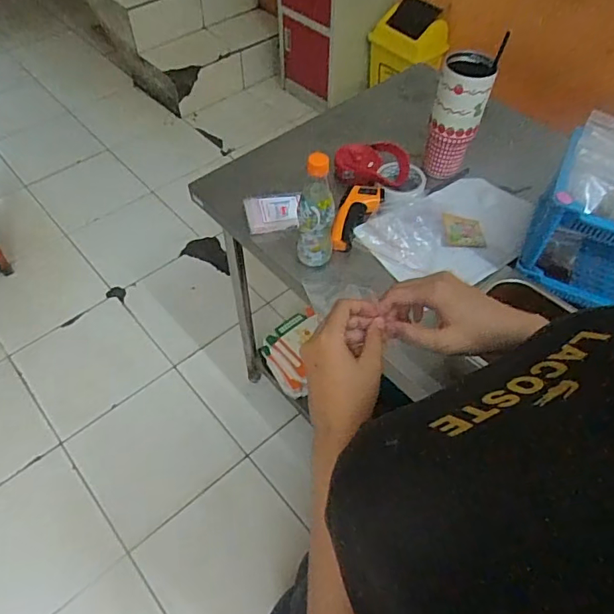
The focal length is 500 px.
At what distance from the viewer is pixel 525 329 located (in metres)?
0.438

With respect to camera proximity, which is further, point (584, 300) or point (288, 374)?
point (288, 374)

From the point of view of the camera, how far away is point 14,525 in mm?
1394

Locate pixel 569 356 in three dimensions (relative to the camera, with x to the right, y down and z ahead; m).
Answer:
(0.165, 0.031, 0.314)

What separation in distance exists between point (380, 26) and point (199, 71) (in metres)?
1.007

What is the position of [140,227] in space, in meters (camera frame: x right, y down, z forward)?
(-0.793, -0.380, 2.366)

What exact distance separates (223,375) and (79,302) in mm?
730

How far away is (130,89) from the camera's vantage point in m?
2.461

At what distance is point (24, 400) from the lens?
1.653 meters

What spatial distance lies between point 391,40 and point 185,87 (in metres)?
1.096

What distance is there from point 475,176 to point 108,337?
55.22 inches

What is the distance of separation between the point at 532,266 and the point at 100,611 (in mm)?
1356

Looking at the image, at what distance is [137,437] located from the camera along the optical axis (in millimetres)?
1587

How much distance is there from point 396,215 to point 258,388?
97.0 cm

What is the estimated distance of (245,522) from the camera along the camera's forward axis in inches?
54.90

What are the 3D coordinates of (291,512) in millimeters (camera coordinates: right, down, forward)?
(-44, 587, 1419)

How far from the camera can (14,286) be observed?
1.899 m

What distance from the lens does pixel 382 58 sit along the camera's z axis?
2.238 m

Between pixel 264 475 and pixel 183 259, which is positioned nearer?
pixel 264 475

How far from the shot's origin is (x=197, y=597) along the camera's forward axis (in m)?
1.277

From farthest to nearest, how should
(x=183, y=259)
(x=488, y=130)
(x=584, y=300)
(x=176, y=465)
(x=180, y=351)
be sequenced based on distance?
1. (x=183, y=259)
2. (x=180, y=351)
3. (x=176, y=465)
4. (x=488, y=130)
5. (x=584, y=300)

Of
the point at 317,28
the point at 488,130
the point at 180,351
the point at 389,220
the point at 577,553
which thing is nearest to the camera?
the point at 577,553

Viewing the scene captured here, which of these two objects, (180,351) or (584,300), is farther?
(180,351)
